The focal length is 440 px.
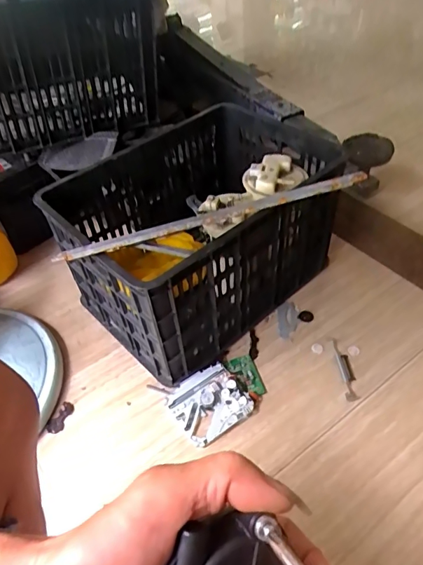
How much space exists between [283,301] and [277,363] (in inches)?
5.82

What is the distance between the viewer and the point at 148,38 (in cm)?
102.8

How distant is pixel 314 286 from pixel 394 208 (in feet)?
1.16

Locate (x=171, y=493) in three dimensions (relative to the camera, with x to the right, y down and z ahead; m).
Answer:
(-0.016, 0.085, 0.177)

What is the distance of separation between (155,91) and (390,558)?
3.353 feet

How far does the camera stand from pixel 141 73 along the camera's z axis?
37.16 inches

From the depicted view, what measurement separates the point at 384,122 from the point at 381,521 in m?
1.18

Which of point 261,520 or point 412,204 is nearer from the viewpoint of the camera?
point 261,520

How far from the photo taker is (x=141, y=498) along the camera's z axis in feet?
0.58

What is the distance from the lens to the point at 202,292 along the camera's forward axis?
0.70 m

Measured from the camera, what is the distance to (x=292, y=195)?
62.4 cm

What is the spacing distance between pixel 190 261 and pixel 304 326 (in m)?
0.35

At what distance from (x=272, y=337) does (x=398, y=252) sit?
0.36m

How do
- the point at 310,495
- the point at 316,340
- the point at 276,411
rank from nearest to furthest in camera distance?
1. the point at 310,495
2. the point at 276,411
3. the point at 316,340

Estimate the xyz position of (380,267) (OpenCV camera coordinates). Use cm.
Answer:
(36.6, -3.3, 95.4)

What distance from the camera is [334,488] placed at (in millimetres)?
653

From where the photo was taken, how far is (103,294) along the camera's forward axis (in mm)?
777

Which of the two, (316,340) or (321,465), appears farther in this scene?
(316,340)

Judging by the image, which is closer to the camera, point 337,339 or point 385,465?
point 385,465

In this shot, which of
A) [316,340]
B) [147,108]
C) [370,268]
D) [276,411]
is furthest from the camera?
[147,108]

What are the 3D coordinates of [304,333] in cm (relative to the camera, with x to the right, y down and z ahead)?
(17.9, 9.8, 85.2)

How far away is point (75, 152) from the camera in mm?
880

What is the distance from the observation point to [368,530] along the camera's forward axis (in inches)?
24.04
